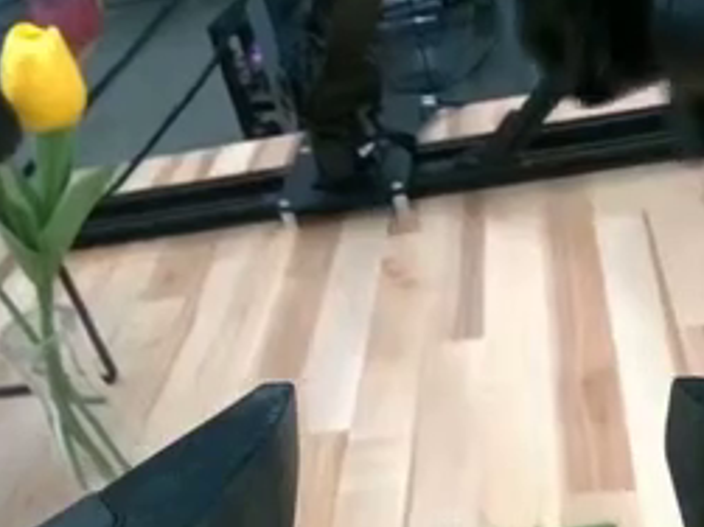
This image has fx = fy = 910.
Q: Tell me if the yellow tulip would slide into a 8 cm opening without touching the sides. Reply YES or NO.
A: YES.
